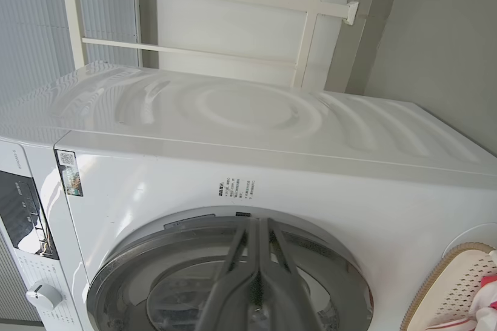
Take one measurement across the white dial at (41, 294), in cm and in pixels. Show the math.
True size ~ 5.6 cm
Endpoints: (32, 285), (54, 306)
Size in pixels = sqrt((54 - 32)**2 + (306 - 285)**2) = 30 px
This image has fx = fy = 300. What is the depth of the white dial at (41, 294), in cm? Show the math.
Distance = focal length * true size / size in pixels = 300 * 5.6 / 30 = 56.0 cm
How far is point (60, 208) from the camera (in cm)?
44.0
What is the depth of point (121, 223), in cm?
44.6
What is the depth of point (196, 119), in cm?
50.3
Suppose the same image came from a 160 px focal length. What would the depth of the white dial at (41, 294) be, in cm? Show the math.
Distance = focal length * true size / size in pixels = 160 * 5.6 / 30 = 29.9 cm
